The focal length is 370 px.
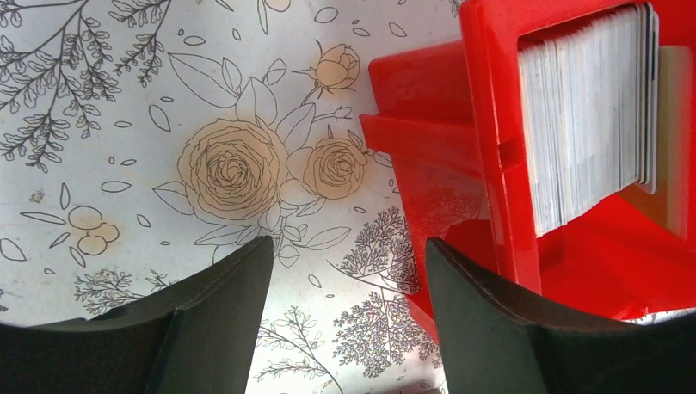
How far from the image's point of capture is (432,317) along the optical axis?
0.171m

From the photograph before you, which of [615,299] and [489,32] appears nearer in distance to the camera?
[489,32]

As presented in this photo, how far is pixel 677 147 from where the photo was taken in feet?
0.373

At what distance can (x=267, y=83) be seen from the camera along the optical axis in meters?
0.137

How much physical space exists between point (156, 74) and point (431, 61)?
9.0 centimetres

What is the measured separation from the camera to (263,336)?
0.161m

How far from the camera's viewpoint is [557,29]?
0.091 m

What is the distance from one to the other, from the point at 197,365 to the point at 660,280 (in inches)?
8.47

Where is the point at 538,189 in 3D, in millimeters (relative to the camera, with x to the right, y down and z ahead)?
(53, -2, 100)

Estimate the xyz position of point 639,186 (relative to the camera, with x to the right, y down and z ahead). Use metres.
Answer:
(0.099, -0.004, 0.122)

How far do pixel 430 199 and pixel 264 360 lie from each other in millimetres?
102

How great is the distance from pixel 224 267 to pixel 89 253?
5.7 centimetres

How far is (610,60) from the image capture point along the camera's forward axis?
9.8 centimetres

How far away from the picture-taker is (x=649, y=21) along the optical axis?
0.327 feet

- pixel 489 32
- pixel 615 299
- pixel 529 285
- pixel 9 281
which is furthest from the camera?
pixel 615 299

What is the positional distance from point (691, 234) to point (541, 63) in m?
0.135

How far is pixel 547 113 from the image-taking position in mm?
94

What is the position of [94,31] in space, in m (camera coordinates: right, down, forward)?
(-0.078, -0.051, 0.114)

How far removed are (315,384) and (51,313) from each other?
11.2 cm

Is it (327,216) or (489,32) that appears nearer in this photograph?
(489,32)

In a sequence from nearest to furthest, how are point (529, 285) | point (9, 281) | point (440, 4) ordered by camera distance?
1. point (529, 285)
2. point (9, 281)
3. point (440, 4)

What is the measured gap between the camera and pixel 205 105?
0.429 feet

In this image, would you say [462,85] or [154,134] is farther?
[154,134]
